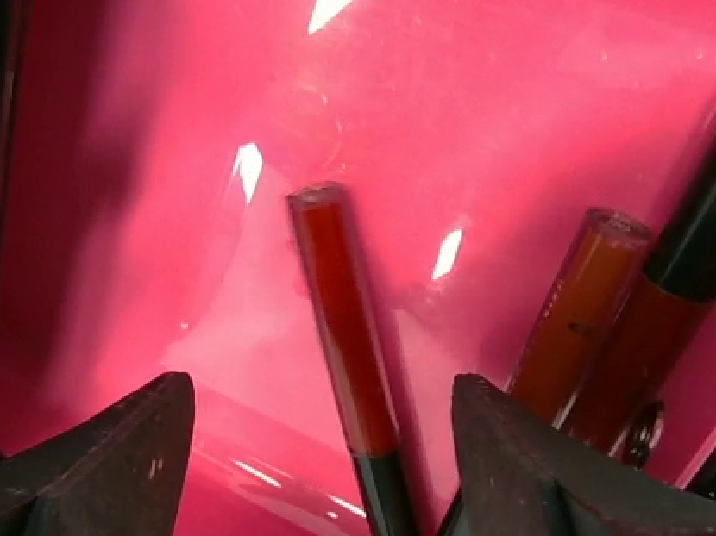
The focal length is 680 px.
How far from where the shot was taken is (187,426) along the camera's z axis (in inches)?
5.80

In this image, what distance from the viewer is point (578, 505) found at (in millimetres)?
73

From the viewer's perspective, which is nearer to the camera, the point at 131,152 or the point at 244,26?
the point at 244,26

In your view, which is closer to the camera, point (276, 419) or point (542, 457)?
point (542, 457)

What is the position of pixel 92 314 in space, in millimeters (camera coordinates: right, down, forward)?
(-81, 14, 202)

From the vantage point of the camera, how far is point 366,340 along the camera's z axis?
0.169m

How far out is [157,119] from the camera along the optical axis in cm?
17.6

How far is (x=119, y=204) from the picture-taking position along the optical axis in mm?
187

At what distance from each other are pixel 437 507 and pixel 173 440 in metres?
0.089

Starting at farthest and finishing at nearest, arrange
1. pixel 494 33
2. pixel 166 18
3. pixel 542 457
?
pixel 166 18 → pixel 494 33 → pixel 542 457

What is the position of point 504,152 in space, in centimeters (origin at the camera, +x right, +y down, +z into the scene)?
(3.2, -2.5, 15.1)

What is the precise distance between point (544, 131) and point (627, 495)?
8.9 cm

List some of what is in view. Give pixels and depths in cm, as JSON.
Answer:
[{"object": "black cap", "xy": [706, 247], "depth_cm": 13.2}, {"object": "pulled-out pink drawer", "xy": [156, 119], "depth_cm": 17.6}]

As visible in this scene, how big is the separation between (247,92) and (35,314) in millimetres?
97

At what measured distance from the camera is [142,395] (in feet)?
0.412

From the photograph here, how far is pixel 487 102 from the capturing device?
149mm

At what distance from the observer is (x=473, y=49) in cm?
14.6

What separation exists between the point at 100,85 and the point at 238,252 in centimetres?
5.5
